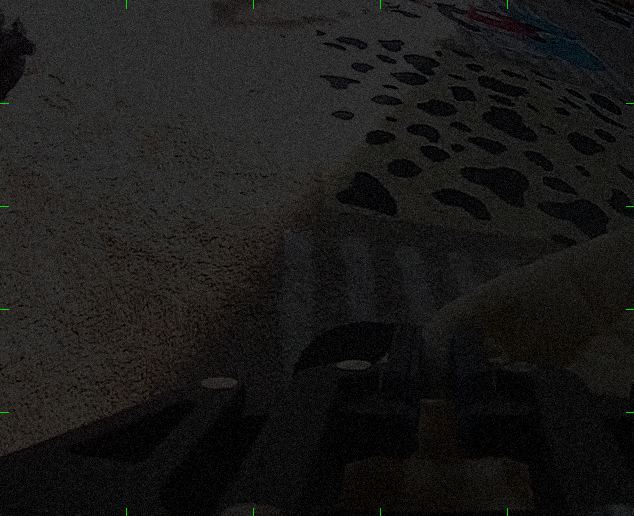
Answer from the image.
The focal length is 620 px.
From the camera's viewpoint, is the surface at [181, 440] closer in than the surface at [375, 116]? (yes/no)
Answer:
Yes.
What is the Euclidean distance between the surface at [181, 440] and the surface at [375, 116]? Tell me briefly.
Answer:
About 30.9cm apart.
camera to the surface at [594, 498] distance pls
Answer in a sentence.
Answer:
The depth is 6.2cm.
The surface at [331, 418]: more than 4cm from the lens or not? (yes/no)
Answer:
Yes.
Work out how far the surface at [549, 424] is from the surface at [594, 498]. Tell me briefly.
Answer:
Roughly 1.9cm.
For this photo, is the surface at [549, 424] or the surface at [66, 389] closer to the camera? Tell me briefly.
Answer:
The surface at [549, 424].
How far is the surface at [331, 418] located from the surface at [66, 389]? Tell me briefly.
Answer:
11.7cm or so.
